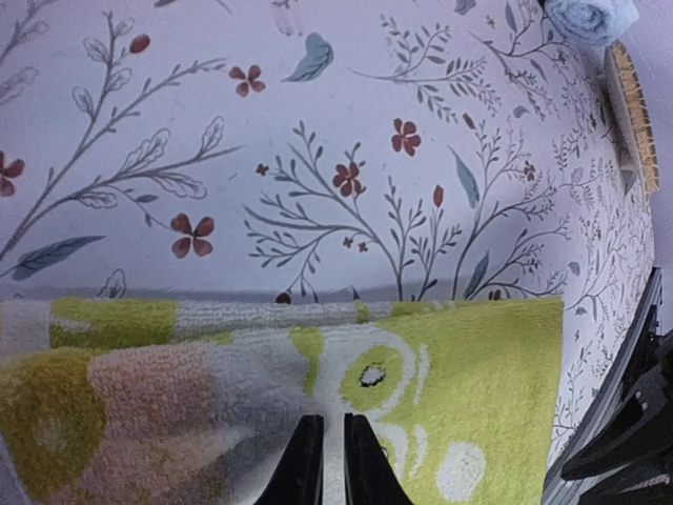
Who is nearer to the camera, the spot at (597, 299) or the spot at (92, 392)?
(1) the spot at (597, 299) (2) the spot at (92, 392)

2

Does the camera see the spot at (45, 303) from a shorter distance than the spot at (525, 338)?
(1) Yes (2) No

1

distance camera the spot at (388, 91)
(1) 6.5 cm (2) 13.9 cm

2

Tell me the distance from the viewpoint to the spot at (419, 72).
(1) 25.7 cm (2) 14.9 cm

2

